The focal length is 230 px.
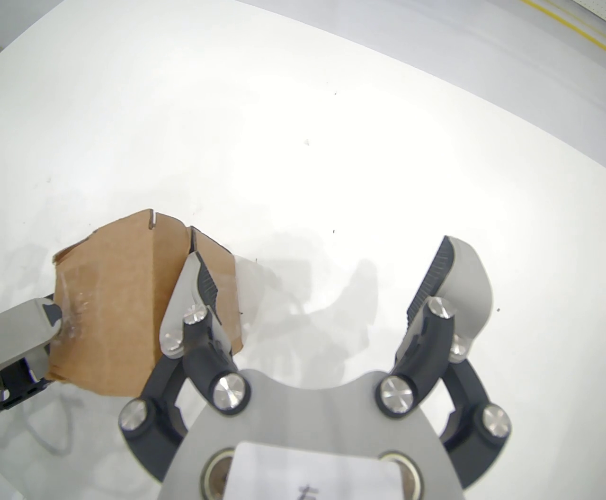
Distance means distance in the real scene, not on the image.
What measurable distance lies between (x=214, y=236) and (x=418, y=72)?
1.102ft

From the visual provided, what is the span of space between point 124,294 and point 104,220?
0.571 ft

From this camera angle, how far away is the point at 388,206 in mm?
237

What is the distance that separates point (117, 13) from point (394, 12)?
1840mm

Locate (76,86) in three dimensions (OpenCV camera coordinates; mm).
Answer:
(-302, -196, 257)

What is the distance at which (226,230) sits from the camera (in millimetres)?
217

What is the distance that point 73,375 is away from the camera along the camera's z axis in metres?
0.104

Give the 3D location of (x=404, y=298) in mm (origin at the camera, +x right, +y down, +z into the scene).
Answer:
(86, 54, 210)

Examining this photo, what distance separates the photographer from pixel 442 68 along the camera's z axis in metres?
1.295

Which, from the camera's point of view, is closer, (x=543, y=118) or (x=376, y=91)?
(x=376, y=91)

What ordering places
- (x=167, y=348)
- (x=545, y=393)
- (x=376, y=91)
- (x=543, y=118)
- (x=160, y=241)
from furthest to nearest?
(x=543, y=118) > (x=376, y=91) > (x=545, y=393) > (x=160, y=241) > (x=167, y=348)

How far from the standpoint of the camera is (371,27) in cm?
136.8

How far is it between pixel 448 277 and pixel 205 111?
29.5 centimetres

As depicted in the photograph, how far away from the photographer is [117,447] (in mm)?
158

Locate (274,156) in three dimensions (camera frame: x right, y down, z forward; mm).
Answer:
(-39, -90, 245)

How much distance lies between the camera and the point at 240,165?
238 mm

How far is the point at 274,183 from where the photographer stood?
235mm

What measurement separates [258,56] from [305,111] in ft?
0.367

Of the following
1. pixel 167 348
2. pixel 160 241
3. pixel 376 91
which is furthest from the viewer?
pixel 376 91

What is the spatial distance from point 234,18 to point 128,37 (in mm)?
154

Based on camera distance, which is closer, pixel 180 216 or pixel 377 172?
pixel 180 216

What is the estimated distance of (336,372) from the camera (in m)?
0.188
